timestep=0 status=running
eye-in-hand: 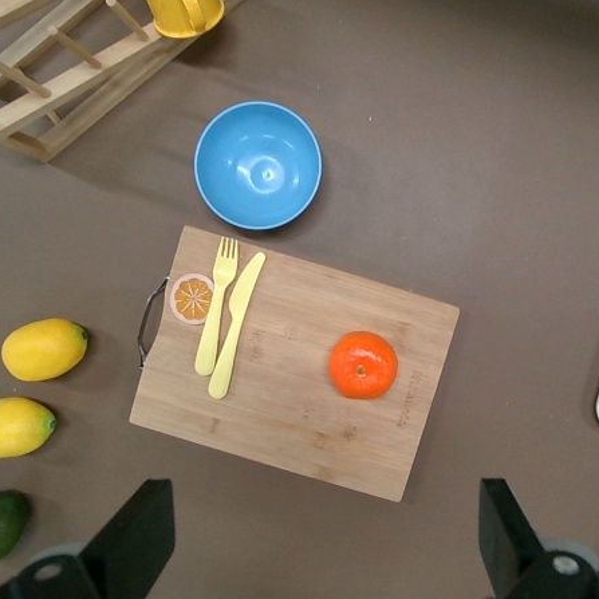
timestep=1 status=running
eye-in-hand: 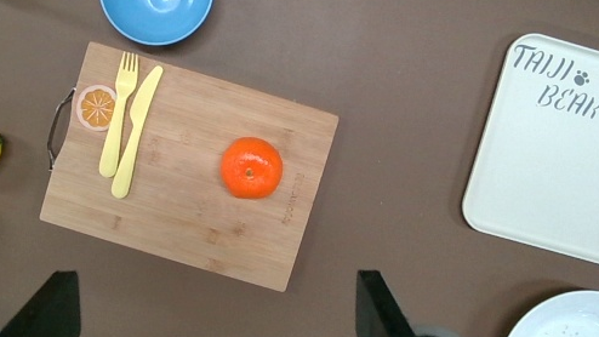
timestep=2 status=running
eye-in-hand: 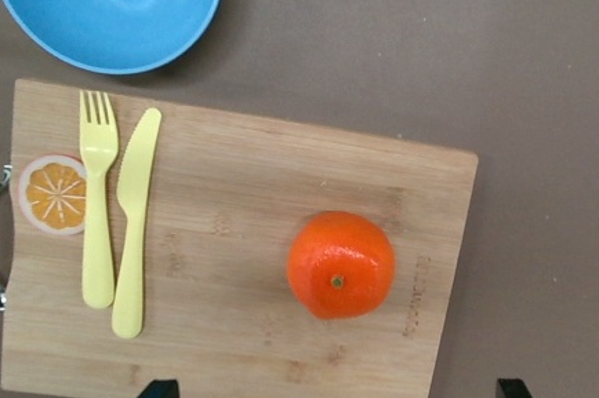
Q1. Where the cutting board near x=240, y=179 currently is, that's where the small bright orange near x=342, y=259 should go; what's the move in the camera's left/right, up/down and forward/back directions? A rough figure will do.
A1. left by 8 cm / up by 5 cm / forward by 4 cm

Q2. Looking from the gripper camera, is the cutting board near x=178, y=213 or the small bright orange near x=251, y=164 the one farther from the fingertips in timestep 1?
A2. the cutting board

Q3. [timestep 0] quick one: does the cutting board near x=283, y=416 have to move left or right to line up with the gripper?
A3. right

